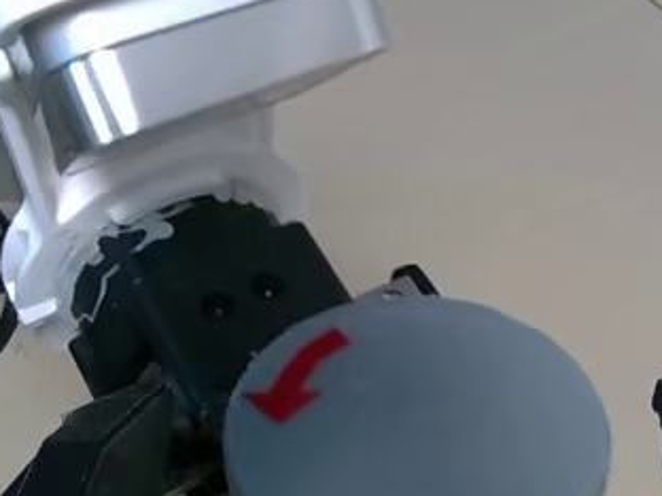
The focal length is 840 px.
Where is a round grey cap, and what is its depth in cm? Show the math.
Position in the image: (419, 441)
Endpoints: (225, 462), (607, 462)
Size in pixels = 607 − 225 = 382 px
Real size ≈ 5.1 cm
Depth = focal length × real size / size in pixels = 840 × 5.1 / 382 = 11.2 cm
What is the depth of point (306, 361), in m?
0.12
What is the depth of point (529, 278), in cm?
43.2
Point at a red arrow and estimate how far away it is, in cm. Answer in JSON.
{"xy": [287, 395], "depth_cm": 12.0}
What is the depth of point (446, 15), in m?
0.63
